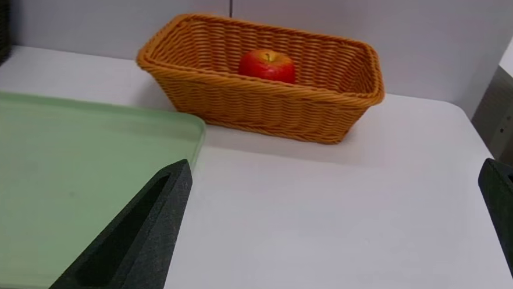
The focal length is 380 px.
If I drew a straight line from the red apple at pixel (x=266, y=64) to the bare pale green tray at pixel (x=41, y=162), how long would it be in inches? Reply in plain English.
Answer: Around 10.8 in, point to point.
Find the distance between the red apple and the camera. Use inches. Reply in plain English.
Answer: That's 18.7 in.
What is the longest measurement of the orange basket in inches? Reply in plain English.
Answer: 11.1 in or so.
